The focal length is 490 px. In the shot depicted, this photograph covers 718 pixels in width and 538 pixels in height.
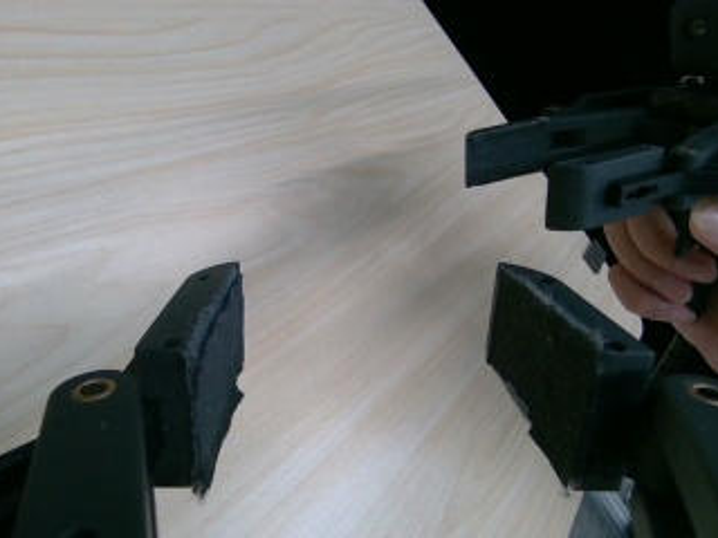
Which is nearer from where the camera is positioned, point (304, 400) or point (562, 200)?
point (562, 200)

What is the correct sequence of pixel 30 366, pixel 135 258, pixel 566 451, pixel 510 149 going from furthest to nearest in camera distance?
pixel 510 149
pixel 135 258
pixel 30 366
pixel 566 451

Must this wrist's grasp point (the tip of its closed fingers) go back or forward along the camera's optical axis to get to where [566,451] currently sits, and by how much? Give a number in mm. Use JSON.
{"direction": "back", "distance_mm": 36}

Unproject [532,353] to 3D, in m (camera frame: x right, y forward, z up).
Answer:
(0.030, 0.086, -0.015)

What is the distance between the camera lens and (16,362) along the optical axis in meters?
0.153

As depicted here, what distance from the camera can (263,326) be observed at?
221 mm

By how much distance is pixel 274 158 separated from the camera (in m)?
0.270

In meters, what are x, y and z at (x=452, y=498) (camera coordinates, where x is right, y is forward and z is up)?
(0.047, 0.248, -0.116)

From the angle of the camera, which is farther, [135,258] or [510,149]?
[510,149]

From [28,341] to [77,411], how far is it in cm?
12.6

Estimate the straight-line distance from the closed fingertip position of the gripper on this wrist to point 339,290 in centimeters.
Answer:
14.7

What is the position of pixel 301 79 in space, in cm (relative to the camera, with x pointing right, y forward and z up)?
(-3.8, 31.7, 12.5)

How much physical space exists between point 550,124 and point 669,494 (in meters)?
0.182

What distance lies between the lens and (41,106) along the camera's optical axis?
195 millimetres

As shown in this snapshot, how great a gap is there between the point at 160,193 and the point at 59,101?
0.058 m

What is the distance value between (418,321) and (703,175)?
15.6 cm

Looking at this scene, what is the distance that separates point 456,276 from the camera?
332mm

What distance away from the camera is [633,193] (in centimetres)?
17.1

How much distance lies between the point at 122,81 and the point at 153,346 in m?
0.207

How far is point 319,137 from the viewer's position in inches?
11.93

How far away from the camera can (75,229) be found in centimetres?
18.3

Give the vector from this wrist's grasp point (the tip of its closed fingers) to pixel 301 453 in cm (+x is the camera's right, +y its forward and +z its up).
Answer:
(-2.7, 9.3, -7.3)

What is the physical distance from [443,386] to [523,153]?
13.5cm

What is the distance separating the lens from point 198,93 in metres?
0.255

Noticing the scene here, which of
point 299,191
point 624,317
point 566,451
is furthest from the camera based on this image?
point 624,317

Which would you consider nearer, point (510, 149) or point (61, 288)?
point (61, 288)

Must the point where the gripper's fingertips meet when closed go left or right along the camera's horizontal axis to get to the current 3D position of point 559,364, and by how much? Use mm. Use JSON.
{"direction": "right", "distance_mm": 29}
